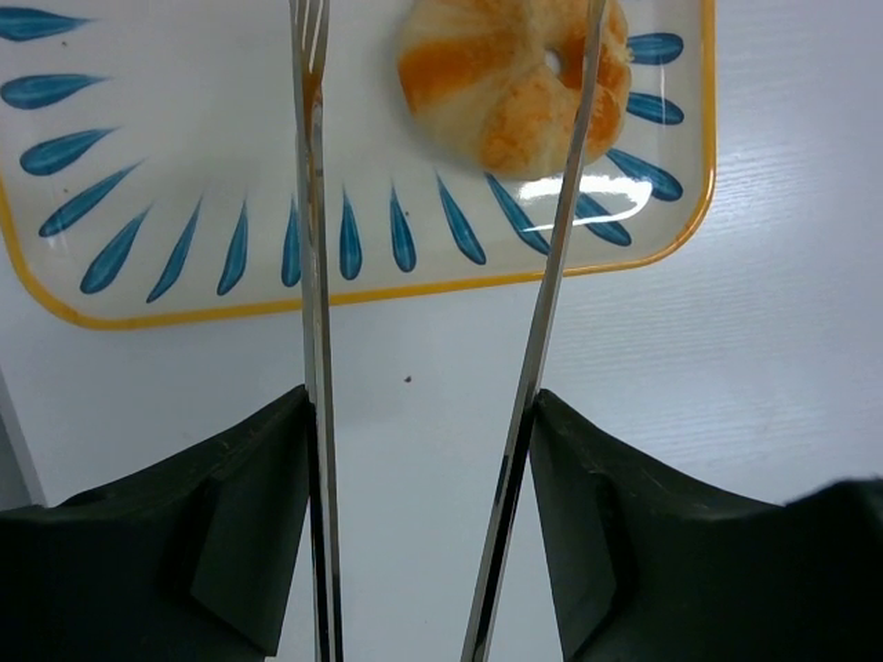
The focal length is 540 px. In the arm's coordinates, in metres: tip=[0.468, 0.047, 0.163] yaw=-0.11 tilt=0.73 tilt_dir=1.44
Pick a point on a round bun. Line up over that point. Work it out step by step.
Round bun: at (483, 90)
Where the gripper would land: (429, 327)
Offset right in the image ≈ 0.024 m
Offset up in the image ≈ 0.107 m
Image right, in the arm's axes = (cos(yaw), sin(yaw)) = (cos(-0.11), sin(-0.11)) = (0.994, -0.110)
Image up, in the arm's axes = (-sin(yaw), cos(yaw)) = (0.110, 0.994)
Move = offset right * image right + offset up * image up = 0.024 * (0.994, -0.110) + 0.107 * (0.110, 0.994) = (0.036, 0.104) m
Target = tip + move = (0.468, 0.047) + (0.036, 0.104) = (0.504, 0.151) m
Length of the move = sqrt(0.036^2 + 0.104^2) = 0.110 m
Already lined up (within 0.02 m)? 0.110 >= 0.02, so no
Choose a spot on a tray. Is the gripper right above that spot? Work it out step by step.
Tray: at (148, 213)
Where the gripper would land: (429, 327)
Offset right in the image ≈ -0.142 m
Offset up in the image ≈ 0.062 m
Image right, in the arm's axes = (cos(yaw), sin(yaw)) = (cos(-0.11), sin(-0.11)) = (0.994, -0.110)
Image up, in the arm's axes = (-sin(yaw), cos(yaw)) = (0.110, 0.994)
Move = offset right * image right + offset up * image up = -0.142 * (0.994, -0.110) + 0.062 * (0.110, 0.994) = (-0.134, 0.077) m
Target = tip + move = (0.468, 0.047) + (-0.134, 0.077) = (0.334, 0.124) m
Length of the move = sqrt((-0.134)^2 + 0.077^2) = 0.155 m
Lined up (within 0.02 m)? 0.155 >= 0.02, so no
